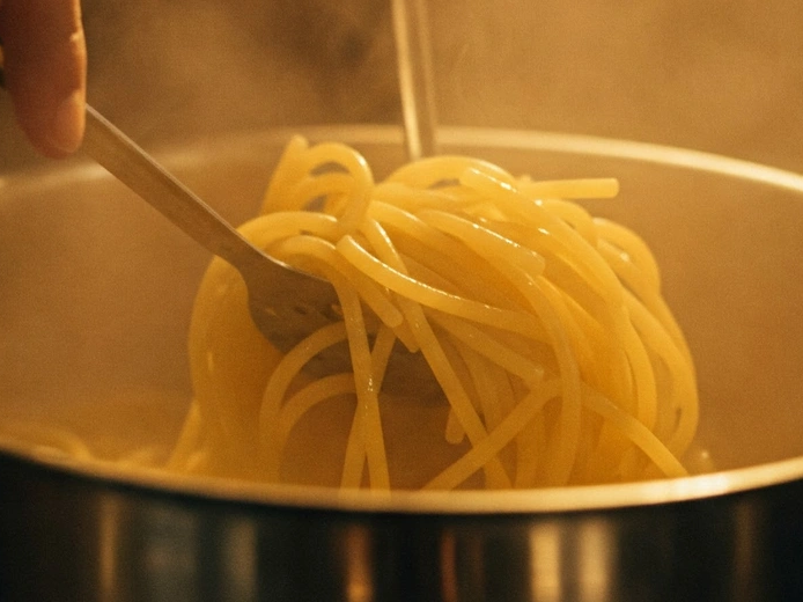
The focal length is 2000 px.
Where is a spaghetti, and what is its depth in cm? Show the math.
Position in the image: (469, 314)
Edge pixels: (190, 330), (685, 346)
Apparent span = √((685 − 190)² + (346 − 330)²) = 495 px
Actual span ≈ 10.9 cm
Distance from the camera = focal length × actual span ÷ apparent span = 2000 × 10.9 ÷ 495 = 44.0 cm
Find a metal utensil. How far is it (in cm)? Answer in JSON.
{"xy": [200, 221], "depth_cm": 41.4}
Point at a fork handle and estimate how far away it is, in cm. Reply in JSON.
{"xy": [145, 176], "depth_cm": 40.5}
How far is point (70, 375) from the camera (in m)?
0.504
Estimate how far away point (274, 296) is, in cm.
43.6
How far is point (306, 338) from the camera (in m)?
0.439
